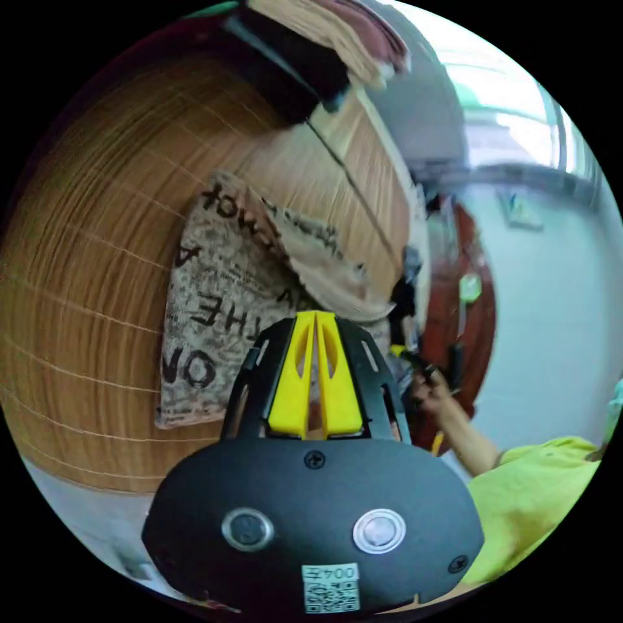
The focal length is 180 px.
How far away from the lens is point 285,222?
31.1 cm

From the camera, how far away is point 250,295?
0.867 feet

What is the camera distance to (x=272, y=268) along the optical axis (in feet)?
0.964

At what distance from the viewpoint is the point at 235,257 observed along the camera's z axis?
0.238 metres

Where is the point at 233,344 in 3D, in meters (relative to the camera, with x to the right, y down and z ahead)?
(-0.116, 0.038, 0.244)

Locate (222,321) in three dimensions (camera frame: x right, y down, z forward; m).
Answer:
(-0.126, 0.005, 0.229)

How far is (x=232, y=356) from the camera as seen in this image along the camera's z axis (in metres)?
0.243

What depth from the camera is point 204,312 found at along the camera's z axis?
0.681 feet

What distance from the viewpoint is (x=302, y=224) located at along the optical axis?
347 mm

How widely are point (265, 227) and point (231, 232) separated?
0.064 metres

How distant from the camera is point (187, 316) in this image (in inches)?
7.52

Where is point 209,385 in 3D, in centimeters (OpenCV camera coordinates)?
(-14.4, 9.2, 21.3)

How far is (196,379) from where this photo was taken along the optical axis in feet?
0.653
